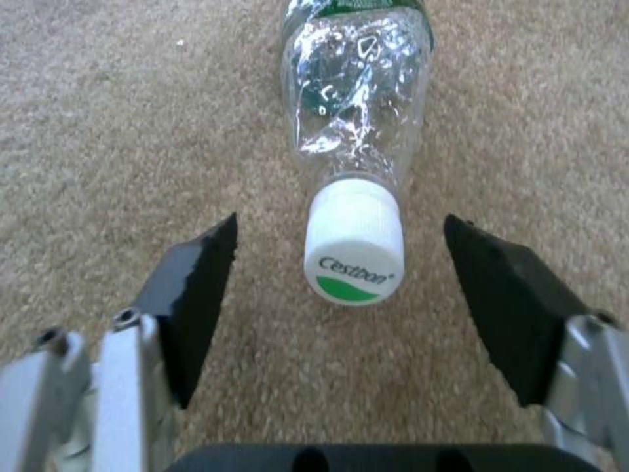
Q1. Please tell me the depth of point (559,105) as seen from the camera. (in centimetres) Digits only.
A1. 21.3

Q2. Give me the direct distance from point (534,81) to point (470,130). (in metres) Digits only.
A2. 0.065

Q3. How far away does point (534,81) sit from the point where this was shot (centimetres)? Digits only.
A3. 22.4

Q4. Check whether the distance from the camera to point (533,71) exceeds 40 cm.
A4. No

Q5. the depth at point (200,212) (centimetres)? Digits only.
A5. 17.9

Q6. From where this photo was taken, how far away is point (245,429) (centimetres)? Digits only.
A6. 13.1

